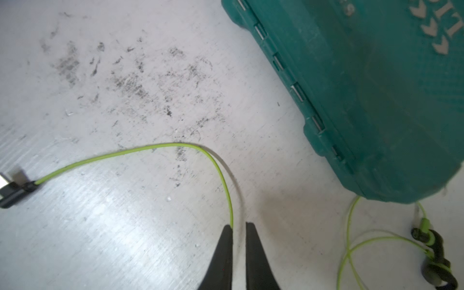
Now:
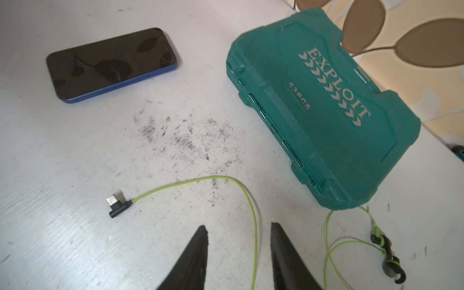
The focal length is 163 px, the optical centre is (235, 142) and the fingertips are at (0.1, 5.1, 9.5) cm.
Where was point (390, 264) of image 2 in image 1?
[435, 268]
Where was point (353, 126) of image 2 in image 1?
[433, 54]
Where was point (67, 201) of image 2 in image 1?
out of view
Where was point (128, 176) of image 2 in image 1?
[40, 140]
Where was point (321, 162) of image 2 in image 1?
[364, 122]
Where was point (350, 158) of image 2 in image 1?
[419, 116]
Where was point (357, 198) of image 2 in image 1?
[423, 189]
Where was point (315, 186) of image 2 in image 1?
[343, 163]
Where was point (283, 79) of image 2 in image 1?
out of view
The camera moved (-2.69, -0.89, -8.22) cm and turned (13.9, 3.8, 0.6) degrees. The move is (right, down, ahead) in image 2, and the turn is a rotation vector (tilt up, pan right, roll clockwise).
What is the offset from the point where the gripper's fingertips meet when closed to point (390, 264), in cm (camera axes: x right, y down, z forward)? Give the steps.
In image 1: (435, 268)
Lens distortion: small
Corrected for the turn = (435, 268) rotated by (-13.9, -3.8, -0.6) degrees = (456, 328)
Shift in x = 456 - 390 = 66 px
Pixels from centre = 456 - 235 = 221 px
Depth = (focal length * move right - pixels from centre * move ahead) / shift = (163 * (-2.69) - 221 * (-8.22)) / 66 = (-438.47 - (-1816.62)) / 66 = 1378.15 / 66 = 20.9 cm
Right of the camera ≈ 19.9 cm
Down from the camera ≈ 14.7 cm
Offset = (right, down, depth) - fingertips = (19.9, 14.7, 20.9) - (0.1, 5.1, 9.5) = (19.8, 9.6, 11.4) cm
Between the fingers? no
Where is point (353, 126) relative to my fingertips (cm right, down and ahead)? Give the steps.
In image 1: (433, 54)
Lens distortion: small
Corrected for the turn = (433, 54) rotated by (-13.9, -3.8, -0.6) degrees = (392, 102)
Shift in x = 392 - 353 = 39 px
Pixels from centre = 392 - 235 = 157 px
Depth = (focal length * move right - pixels from centre * move ahead) / shift = (163 * (-2.69) - 157 * (-8.22)) / 39 = (-438.47 - (-1290.54)) / 39 = 852.07 / 39 = 21.8 cm
Right of the camera = (x - centre x) * depth / focal length = (353 - 235) * 21.8 / 163 = 15.8 cm
Down from the camera = (y - centre y) * depth / focal length = (126 - 142) * 21.8 / 163 = -2.1 cm
Offset = (right, down, depth) - fingertips = (15.8, -2.1, 21.8) - (0.1, 5.1, 9.5) = (15.7, -7.2, 12.3) cm
Between the fingers? no
